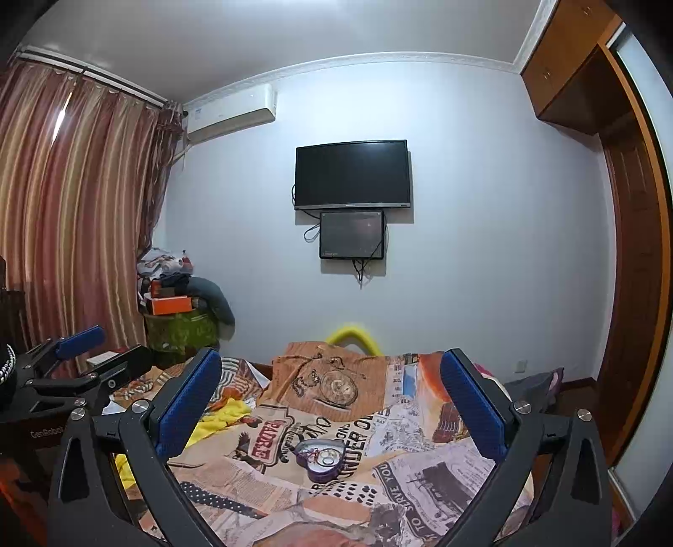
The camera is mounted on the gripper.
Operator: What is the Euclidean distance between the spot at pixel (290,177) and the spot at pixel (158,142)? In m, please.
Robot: 1.299
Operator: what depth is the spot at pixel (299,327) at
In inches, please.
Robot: 68.1
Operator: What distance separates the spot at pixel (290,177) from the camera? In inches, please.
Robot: 65.4
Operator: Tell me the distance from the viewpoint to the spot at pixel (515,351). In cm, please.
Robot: 135.0
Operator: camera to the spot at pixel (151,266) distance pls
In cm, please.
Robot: 167.8
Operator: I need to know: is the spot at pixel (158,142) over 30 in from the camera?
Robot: yep
